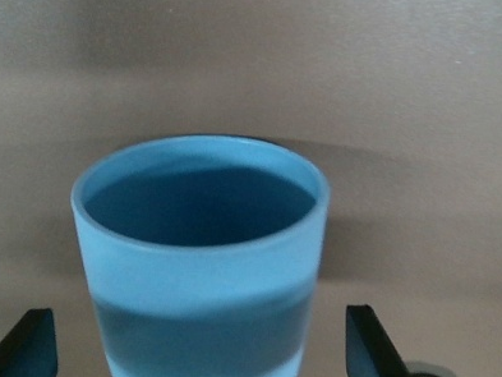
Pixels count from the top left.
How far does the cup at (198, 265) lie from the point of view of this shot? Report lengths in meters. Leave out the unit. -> 0.126
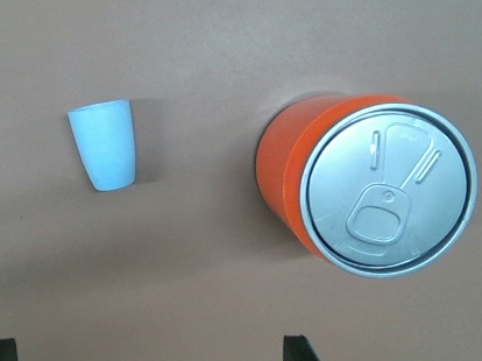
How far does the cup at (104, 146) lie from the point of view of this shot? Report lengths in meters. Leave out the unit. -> 0.553
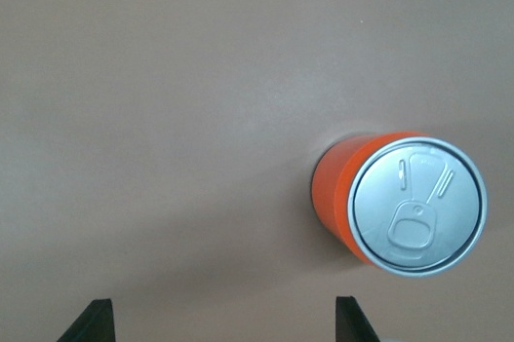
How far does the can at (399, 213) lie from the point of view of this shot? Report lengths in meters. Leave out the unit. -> 0.454
